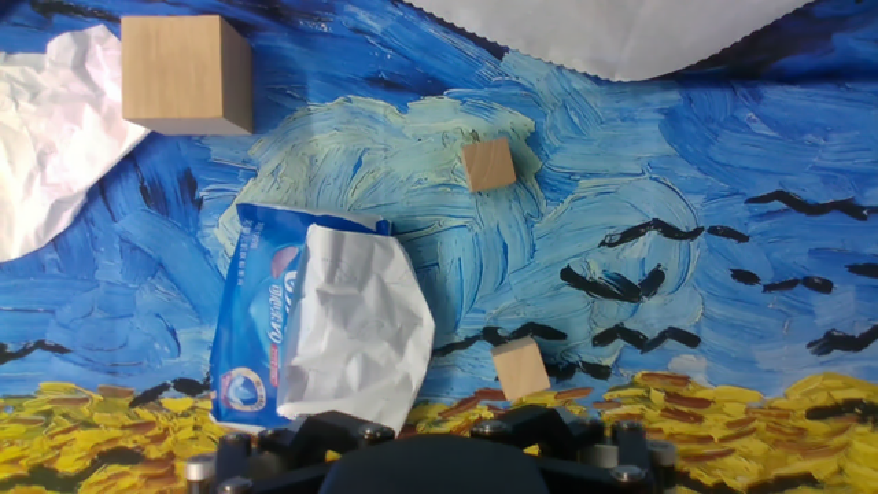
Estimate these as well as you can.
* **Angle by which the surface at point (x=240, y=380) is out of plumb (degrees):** 75 deg
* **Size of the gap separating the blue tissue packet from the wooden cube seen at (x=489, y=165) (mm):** 56mm
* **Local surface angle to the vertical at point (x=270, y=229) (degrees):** 70 deg
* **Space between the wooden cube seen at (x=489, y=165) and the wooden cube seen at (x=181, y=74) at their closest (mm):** 138mm
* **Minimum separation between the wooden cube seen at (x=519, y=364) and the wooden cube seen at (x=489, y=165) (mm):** 100mm
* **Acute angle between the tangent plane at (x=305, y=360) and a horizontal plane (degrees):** 18 deg
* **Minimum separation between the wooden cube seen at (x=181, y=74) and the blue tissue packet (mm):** 49mm
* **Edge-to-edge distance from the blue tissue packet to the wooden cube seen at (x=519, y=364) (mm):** 100mm
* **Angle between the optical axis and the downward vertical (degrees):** 1 deg
